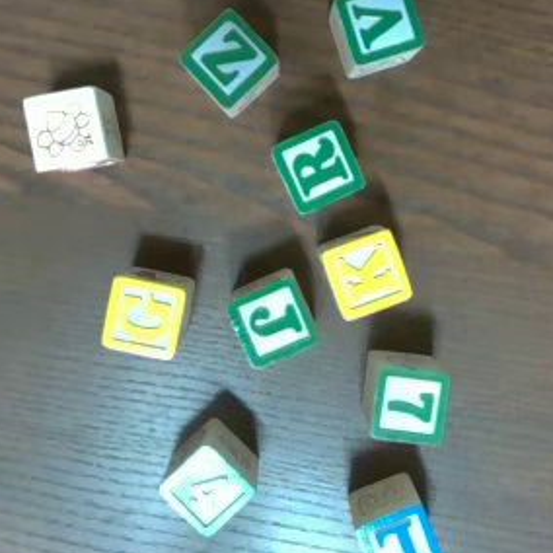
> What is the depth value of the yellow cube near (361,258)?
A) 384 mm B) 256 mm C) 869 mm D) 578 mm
B)
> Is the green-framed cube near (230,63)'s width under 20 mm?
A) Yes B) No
B)
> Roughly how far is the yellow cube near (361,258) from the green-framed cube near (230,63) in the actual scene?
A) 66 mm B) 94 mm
B)
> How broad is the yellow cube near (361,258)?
30 mm.
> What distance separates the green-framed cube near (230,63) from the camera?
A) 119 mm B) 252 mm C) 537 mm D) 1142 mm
B)
